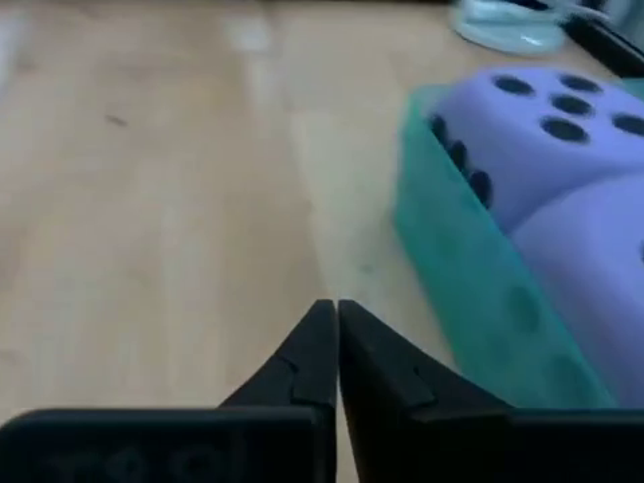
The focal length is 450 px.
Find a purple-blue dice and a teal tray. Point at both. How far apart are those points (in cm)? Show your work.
Purple-blue dice: at (558, 128), depth ≈ 18.1 cm
Teal tray: at (464, 270), depth ≈ 18.5 cm
Offset across the image ≈ 6.9 cm
Depth offset = 18.5 − 18.1 = 0.4 cm
Straight-line distance = √(offset across the image² + depth offset²) = √(6.9² + 0.4²) = 6.9 cm
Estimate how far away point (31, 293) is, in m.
0.211
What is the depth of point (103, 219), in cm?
24.3
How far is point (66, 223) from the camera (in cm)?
24.0
